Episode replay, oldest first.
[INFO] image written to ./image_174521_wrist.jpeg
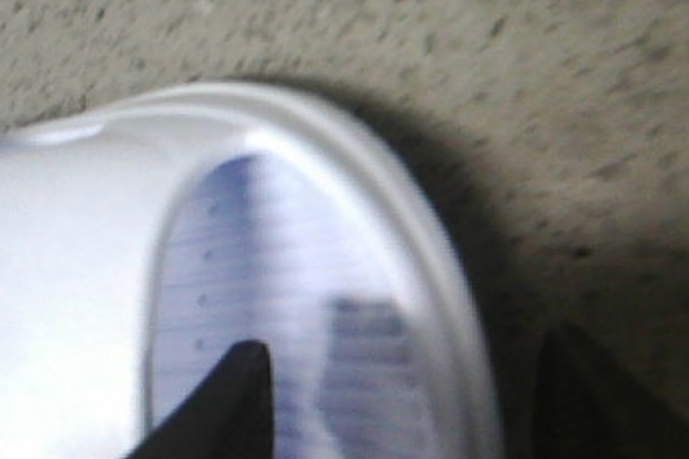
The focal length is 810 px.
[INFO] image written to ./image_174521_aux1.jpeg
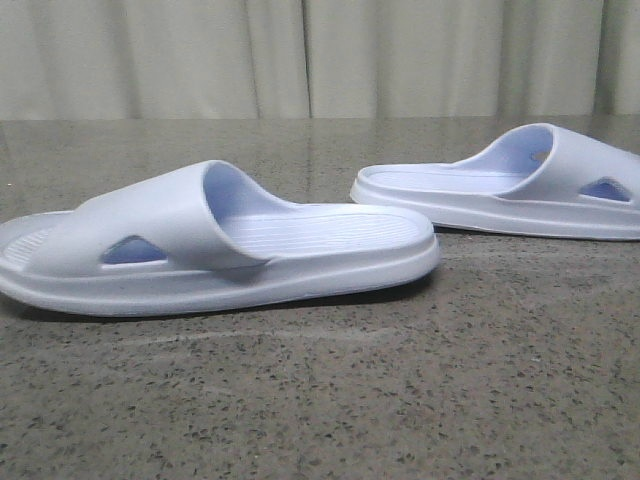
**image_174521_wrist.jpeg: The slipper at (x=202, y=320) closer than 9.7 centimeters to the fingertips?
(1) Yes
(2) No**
1

